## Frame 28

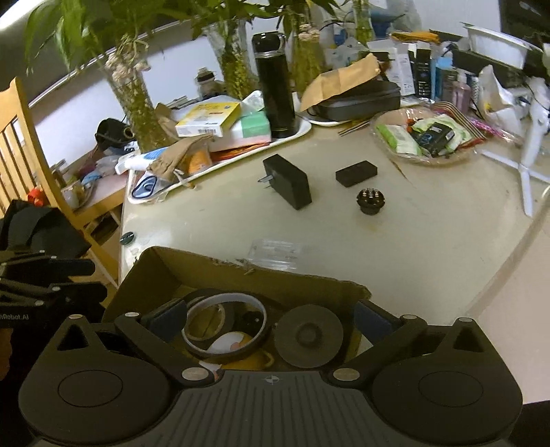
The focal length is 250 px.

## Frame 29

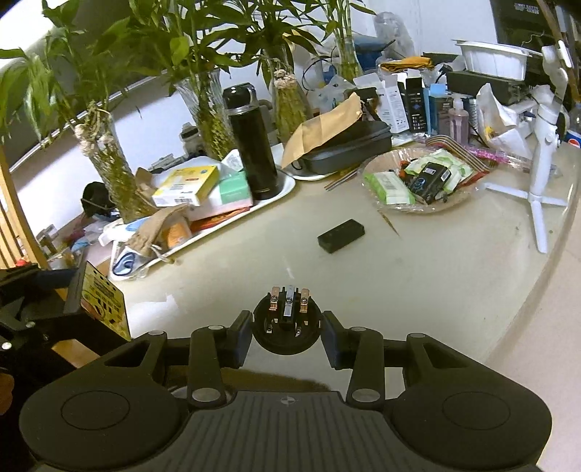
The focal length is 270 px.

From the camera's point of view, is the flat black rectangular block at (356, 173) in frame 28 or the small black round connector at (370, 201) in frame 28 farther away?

Farther: the flat black rectangular block

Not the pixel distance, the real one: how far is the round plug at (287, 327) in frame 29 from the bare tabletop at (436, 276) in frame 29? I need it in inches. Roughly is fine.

Around 10 in.

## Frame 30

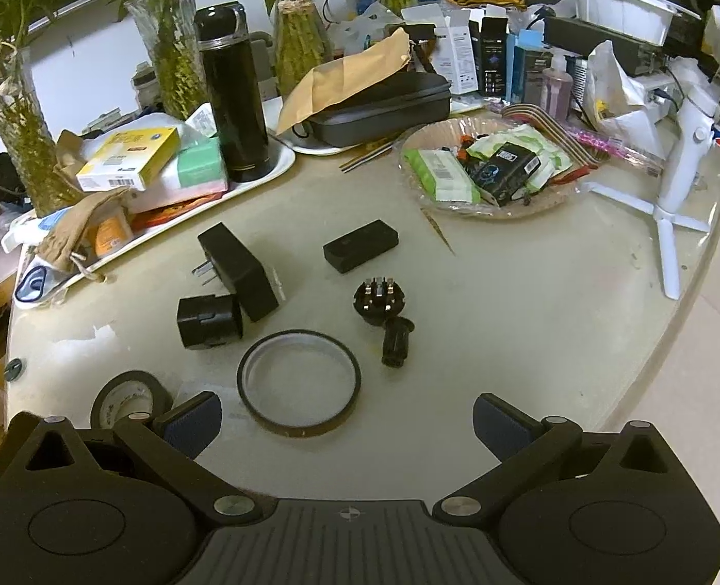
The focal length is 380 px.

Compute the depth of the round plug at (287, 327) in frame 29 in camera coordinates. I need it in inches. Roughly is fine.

I'd estimate 5 in.

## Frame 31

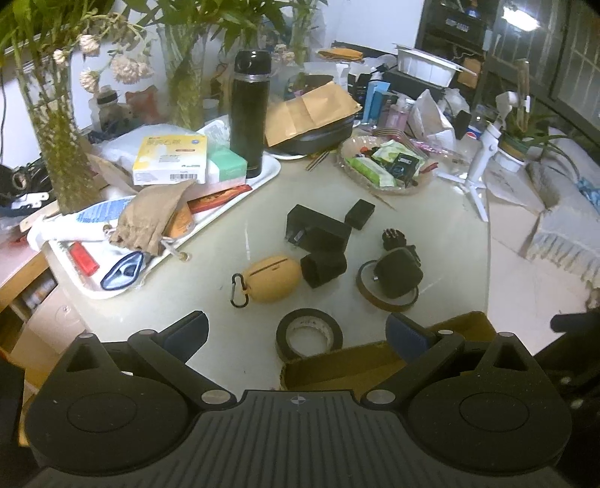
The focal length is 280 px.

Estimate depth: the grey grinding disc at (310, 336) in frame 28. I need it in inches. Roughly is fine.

It's roughly 8 in from the lens.

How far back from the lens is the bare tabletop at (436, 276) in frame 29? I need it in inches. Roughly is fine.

I'd estimate 12 in.

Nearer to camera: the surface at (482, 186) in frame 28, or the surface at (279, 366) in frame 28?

the surface at (279, 366) in frame 28

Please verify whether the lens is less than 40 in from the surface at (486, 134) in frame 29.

Yes.

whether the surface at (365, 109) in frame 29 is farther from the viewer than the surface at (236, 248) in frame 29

Yes.

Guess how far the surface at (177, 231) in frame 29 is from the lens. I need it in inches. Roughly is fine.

Estimated at 18 in.

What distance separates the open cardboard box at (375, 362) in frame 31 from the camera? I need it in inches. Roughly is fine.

That's 10 in.

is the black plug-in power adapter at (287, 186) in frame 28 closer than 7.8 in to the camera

No.

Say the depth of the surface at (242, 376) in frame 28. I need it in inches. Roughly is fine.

About 2 in.

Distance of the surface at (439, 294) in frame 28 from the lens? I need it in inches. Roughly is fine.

Around 10 in.

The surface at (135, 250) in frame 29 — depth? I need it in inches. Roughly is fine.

It's about 17 in away.

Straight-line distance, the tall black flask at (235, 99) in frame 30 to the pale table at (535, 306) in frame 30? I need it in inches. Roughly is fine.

My estimate is 16 in.

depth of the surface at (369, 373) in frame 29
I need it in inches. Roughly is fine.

It's 3 in away.

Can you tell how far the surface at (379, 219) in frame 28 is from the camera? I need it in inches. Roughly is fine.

The surface at (379, 219) in frame 28 sits about 13 in away.

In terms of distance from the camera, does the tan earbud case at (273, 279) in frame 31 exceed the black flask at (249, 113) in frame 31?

No.

